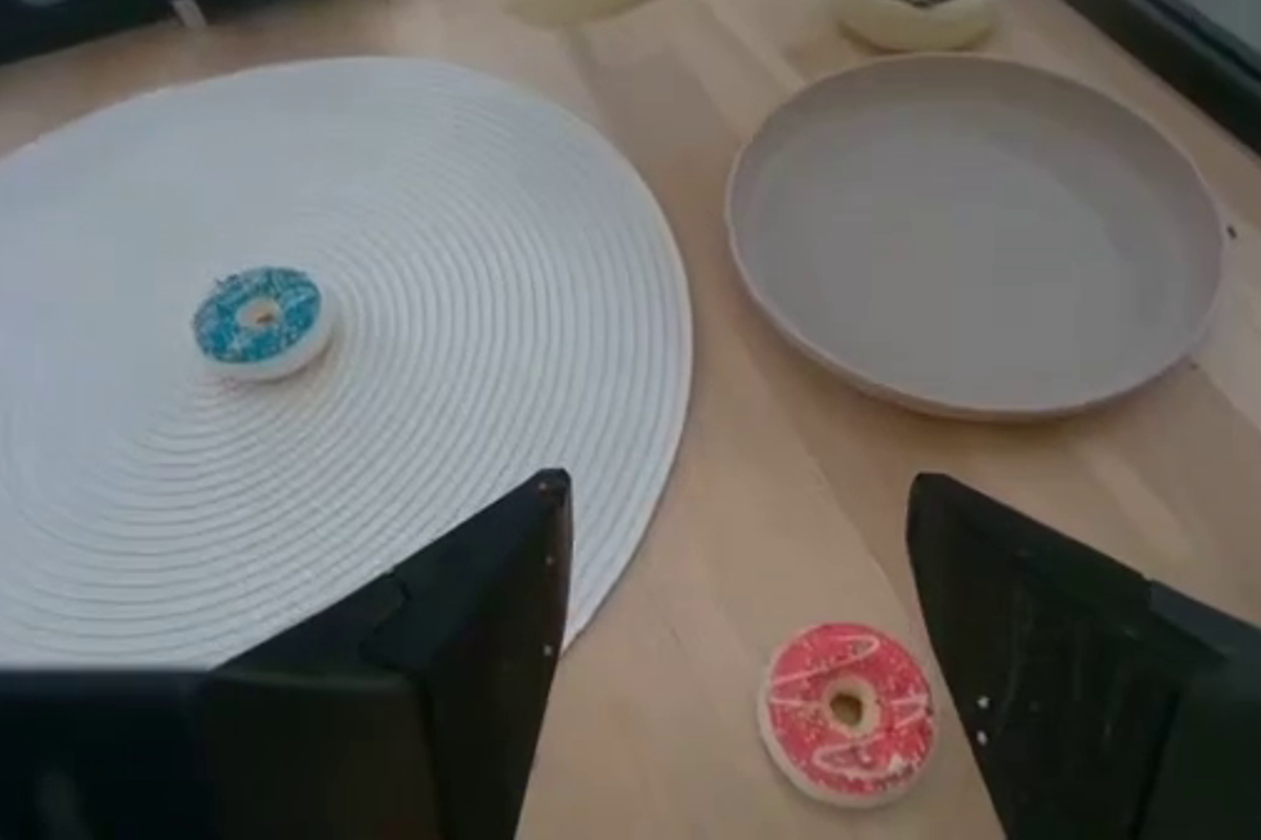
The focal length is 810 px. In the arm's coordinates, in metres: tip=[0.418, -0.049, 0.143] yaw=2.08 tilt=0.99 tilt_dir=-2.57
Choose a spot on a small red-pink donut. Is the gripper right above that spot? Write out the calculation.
Small red-pink donut: at (851, 709)
Going straight down, the gripper lands at: (755, 761)
Offset right in the picture ≈ 0.027 m
Offset up in the picture ≈ 0.012 m
Picture right, in the arm's axes = (cos(yaw), sin(yaw)) = (cos(2.08), sin(2.08)) = (-0.487, 0.873)
Picture up, in the arm's axes = (-sin(yaw), cos(yaw)) = (-0.873, -0.487)
Move = offset right · picture right + offset up · picture up = 0.027 · (-0.487, 0.873) + 0.012 · (-0.873, -0.487) = (-0.024, 0.018) m
Target = tip + move = (0.418, -0.049) + (-0.024, 0.018) = (0.394, -0.031) m
Length of the move = √((-0.024)² + 0.018²) = 0.030 m
Lined up (within 0.02 m)? 0.030 ≥ 0.02, so no
